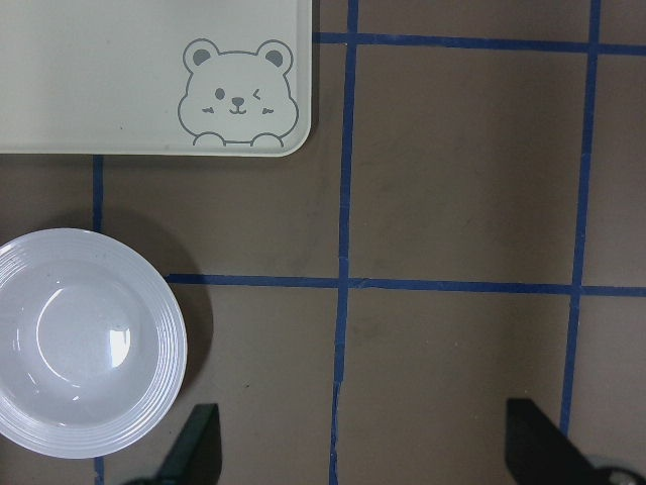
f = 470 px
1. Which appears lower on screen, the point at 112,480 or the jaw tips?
the point at 112,480
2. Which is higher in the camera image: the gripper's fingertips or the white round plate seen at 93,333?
the white round plate seen at 93,333
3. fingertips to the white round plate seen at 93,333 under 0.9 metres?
yes
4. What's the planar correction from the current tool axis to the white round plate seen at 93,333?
left: 0.244 metres / down: 0.061 metres
